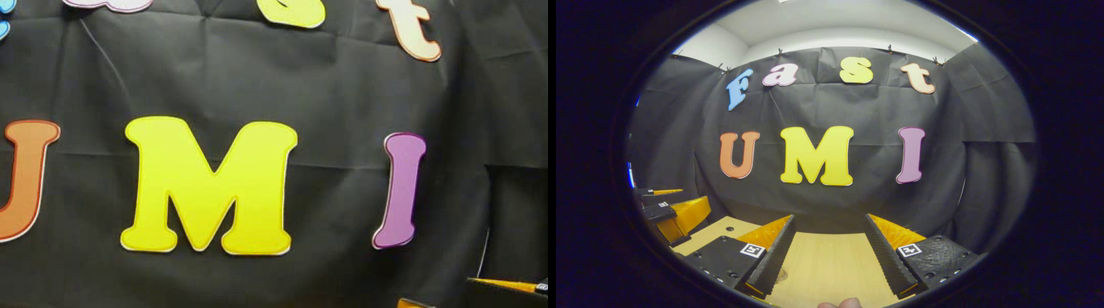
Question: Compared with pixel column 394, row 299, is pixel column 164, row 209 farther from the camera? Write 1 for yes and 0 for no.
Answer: 0

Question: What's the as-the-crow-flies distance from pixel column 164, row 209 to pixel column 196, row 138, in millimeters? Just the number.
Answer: 172

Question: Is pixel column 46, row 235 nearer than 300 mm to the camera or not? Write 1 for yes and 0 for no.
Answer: 0

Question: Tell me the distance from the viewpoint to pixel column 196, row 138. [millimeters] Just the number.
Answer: 643

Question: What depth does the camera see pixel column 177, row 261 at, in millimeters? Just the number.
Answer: 583

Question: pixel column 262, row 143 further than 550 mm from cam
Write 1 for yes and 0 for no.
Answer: 1

